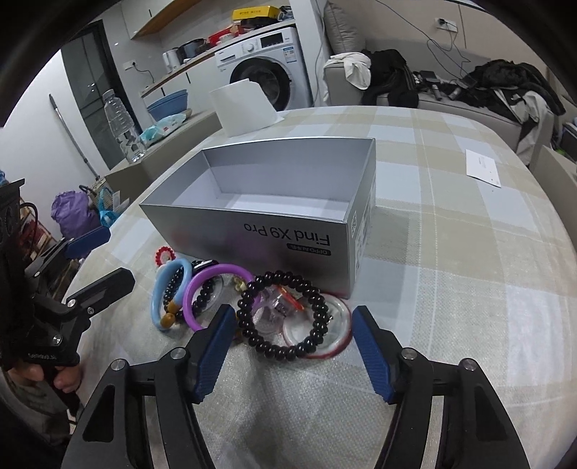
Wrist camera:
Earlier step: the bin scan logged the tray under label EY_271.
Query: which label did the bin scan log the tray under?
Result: The tray was logged under label EY_271.
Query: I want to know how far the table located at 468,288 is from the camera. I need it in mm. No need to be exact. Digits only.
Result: 117
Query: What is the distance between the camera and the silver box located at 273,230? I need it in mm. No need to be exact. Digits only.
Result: 112
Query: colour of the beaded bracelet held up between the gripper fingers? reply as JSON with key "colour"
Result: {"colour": "black"}
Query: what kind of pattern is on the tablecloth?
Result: The tablecloth has a pale checked pattern.
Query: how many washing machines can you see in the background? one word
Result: One
